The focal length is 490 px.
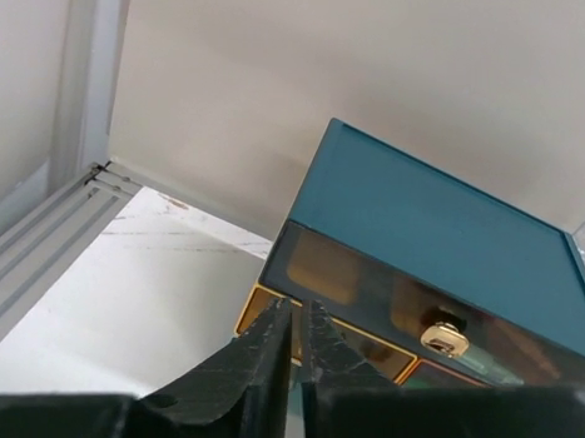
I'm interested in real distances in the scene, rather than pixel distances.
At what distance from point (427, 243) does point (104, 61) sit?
525 millimetres

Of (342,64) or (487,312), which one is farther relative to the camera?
(342,64)

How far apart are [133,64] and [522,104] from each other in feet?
1.669

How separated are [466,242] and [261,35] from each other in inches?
14.20

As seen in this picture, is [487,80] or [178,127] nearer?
[487,80]

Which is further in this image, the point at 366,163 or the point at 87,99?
the point at 87,99

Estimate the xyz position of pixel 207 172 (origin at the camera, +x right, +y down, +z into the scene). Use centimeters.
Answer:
(-12.7, -6.9, 74.6)

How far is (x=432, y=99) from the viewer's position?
24.44 inches

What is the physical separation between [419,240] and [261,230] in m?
0.372

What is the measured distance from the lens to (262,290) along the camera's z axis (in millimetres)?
429

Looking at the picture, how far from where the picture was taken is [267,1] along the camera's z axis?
0.605 m

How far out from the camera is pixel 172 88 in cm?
68.9

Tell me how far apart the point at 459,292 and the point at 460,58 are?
0.324 meters

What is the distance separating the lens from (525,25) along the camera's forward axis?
21.93 inches

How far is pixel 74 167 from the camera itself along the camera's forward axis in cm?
80.0

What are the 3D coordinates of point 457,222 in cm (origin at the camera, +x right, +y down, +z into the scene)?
(16.9, 0.3, 49.4)

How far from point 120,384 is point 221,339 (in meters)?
0.124

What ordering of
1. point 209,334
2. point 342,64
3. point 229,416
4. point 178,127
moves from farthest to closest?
point 178,127 > point 342,64 > point 209,334 > point 229,416

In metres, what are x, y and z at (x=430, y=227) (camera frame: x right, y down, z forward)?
(0.131, 0.008, 0.463)

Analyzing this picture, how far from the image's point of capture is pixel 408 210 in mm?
473

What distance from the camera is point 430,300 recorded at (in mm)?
397

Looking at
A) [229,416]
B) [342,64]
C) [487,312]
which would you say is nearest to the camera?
[229,416]

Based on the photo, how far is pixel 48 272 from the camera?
560 mm
